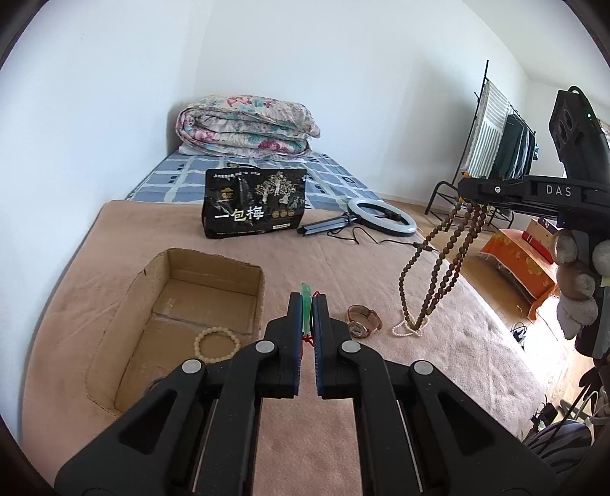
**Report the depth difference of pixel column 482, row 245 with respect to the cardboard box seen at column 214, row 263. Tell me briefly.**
Just about 1.45 metres.

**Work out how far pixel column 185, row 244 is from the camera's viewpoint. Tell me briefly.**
0.44 metres.

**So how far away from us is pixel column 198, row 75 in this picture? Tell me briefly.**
Its depth is about 1.14 metres.

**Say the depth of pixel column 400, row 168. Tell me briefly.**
Pixel column 400, row 168 sits about 1.96 metres away.

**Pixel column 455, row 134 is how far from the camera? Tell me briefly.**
I'd say 1.84 metres.

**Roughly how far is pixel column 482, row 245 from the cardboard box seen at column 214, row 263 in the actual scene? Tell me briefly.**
Close to 2.34 metres.

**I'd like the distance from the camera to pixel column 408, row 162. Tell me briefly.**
The depth is 1.93 metres.

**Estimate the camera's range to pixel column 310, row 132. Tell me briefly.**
It's about 1.14 metres away.

